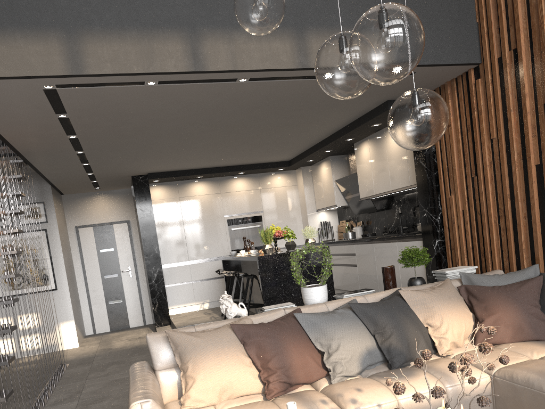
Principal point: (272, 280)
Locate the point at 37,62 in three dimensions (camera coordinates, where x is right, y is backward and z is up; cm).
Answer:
(-161, -318, 149)

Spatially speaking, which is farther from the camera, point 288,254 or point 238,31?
point 288,254

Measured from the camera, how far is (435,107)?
177 centimetres

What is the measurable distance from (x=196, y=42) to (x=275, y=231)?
8.79 feet

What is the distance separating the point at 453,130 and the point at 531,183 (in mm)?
1133

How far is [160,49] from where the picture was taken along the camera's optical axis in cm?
341

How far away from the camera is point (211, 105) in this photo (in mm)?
4396

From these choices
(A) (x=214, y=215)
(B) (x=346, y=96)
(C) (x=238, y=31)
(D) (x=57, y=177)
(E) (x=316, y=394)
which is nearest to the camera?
(B) (x=346, y=96)

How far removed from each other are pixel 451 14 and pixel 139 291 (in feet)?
22.8

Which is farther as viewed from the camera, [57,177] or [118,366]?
[57,177]

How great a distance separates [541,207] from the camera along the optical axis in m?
3.88

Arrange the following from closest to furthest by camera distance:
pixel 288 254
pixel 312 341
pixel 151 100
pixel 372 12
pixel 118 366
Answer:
1. pixel 372 12
2. pixel 312 341
3. pixel 151 100
4. pixel 288 254
5. pixel 118 366

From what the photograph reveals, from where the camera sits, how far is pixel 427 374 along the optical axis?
285 centimetres

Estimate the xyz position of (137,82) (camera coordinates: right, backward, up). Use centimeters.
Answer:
(-104, -357, 152)

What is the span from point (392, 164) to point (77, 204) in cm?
581

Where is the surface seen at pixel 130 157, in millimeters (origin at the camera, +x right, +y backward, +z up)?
(-1884, -6164, 1627)

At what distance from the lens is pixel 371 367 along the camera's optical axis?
311 cm

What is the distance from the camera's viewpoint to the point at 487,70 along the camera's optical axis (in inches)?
163

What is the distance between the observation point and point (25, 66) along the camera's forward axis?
3.17 m

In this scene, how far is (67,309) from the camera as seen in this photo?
298 inches

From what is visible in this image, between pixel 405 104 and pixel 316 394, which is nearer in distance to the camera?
pixel 405 104

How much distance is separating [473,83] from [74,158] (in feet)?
15.1

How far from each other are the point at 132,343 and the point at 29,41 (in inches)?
194
